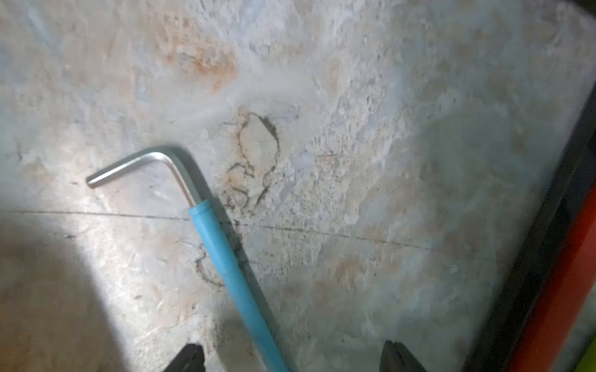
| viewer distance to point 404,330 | 11.4 cm |
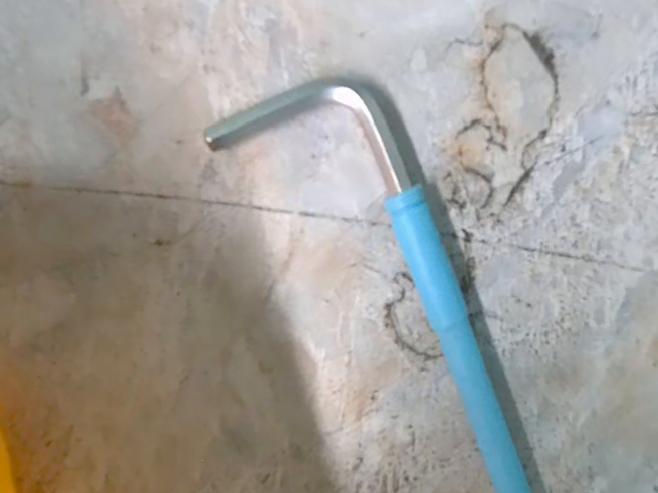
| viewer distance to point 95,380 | 12.4 cm |
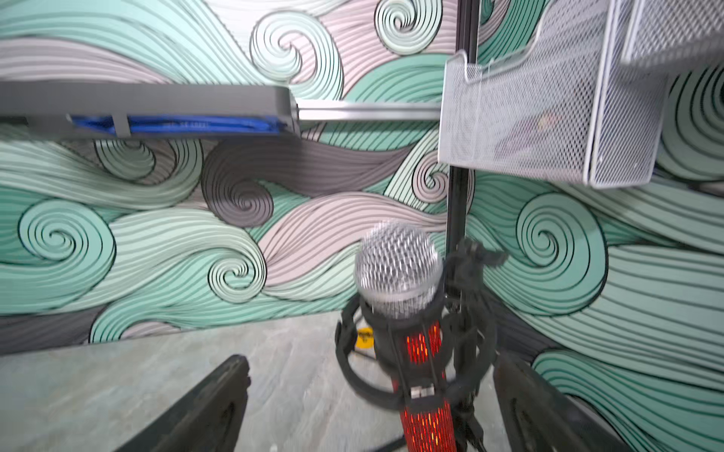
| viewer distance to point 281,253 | 54.0 cm |
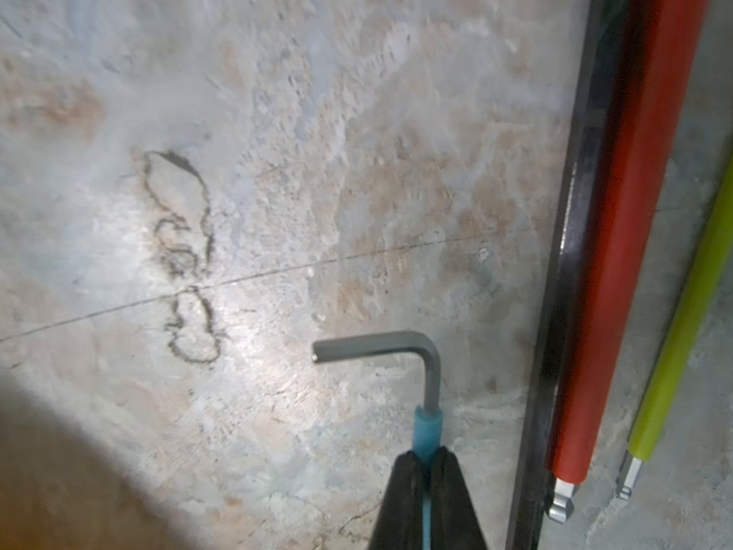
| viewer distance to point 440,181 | 10.0 cm |
